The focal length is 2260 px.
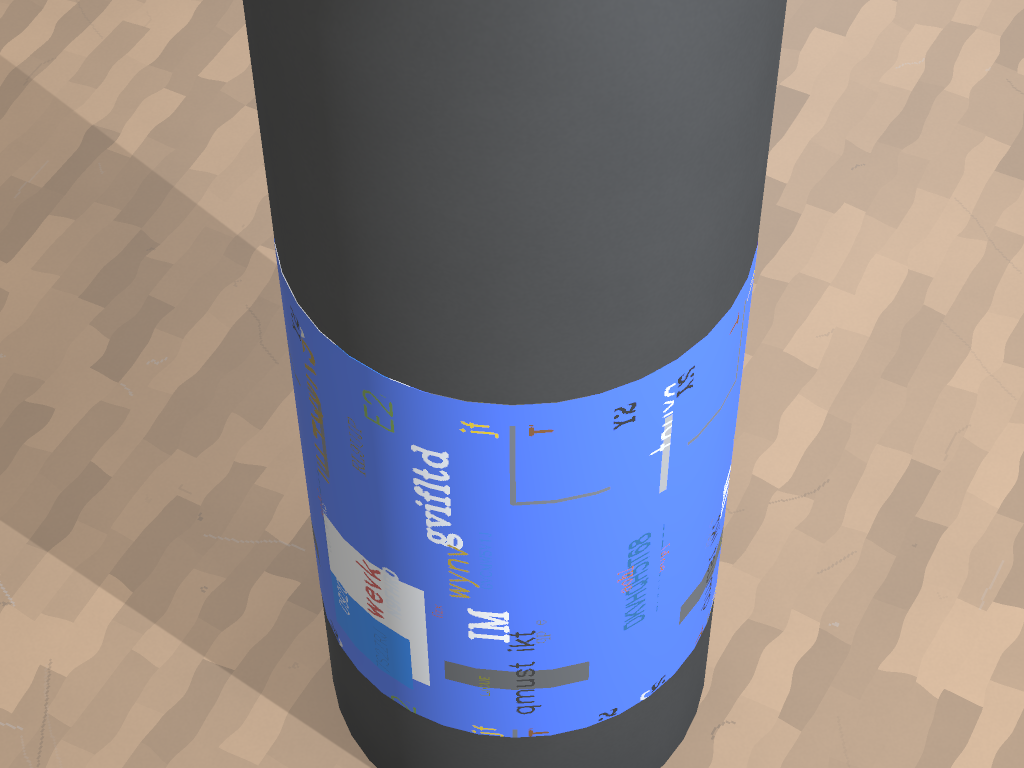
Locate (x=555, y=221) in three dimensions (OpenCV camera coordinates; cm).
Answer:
(0.7, -2.5, 34.8)

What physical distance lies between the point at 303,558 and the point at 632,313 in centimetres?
19.9

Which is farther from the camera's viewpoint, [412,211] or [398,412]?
[398,412]

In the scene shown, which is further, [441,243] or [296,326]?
[296,326]

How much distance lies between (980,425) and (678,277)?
22.4cm

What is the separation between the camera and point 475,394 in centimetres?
38.3

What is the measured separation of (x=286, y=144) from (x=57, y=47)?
0.319m

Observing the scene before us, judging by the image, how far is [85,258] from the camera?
610 mm

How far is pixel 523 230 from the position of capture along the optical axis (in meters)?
0.349

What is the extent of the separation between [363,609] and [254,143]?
0.214 m

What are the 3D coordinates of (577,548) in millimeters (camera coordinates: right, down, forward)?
(12, 31, 421)

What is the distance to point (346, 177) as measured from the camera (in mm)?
352

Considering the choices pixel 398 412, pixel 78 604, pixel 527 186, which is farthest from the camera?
pixel 78 604

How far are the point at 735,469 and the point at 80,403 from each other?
168mm

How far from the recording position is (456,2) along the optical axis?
31.9cm

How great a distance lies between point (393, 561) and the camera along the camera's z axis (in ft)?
1.426

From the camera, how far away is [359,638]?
18.59 inches

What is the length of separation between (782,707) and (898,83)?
210mm

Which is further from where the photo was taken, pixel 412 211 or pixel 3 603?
pixel 3 603

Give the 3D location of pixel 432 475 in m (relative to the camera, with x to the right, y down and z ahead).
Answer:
(-0.014, 0.016, 0.405)

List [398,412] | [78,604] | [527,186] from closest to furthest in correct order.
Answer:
[527,186] < [398,412] < [78,604]

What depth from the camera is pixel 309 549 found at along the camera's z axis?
55.2cm

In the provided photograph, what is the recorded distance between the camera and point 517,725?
471 millimetres
